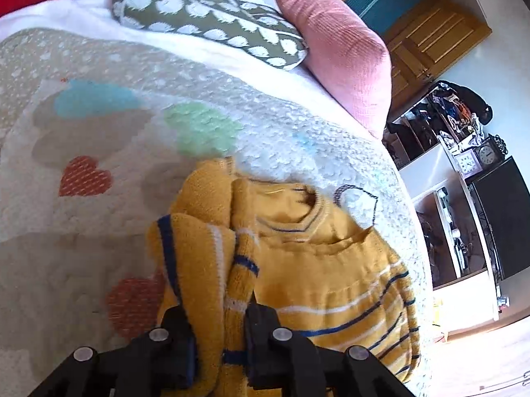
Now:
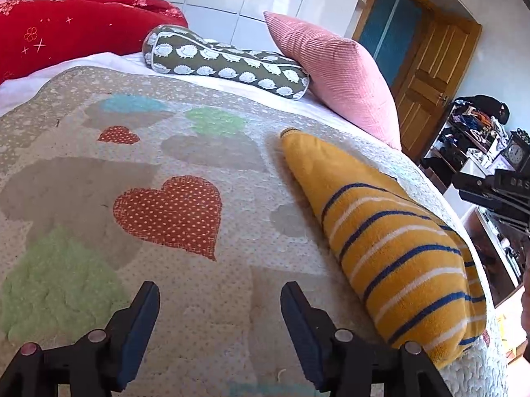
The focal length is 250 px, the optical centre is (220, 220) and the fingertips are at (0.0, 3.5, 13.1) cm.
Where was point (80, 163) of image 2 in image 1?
[47, 247]
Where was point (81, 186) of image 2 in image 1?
[58, 289]
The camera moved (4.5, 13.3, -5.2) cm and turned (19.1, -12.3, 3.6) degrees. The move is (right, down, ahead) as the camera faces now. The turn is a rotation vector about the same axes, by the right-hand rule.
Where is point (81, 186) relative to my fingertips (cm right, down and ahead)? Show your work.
In image 1: (58, 289)
Lens distortion: too large to triangulate
Estimated depth ≈ 19.2 cm
Right of the camera ≈ -12.1 cm
Down from the camera ≈ -2.9 cm
Offset = (right, down, depth) − fingertips = (-12.1, -2.9, 19.2) − (0.0, 3.5, 13.1) = (-12.1, -6.4, 6.1) cm
Between the fingers? no
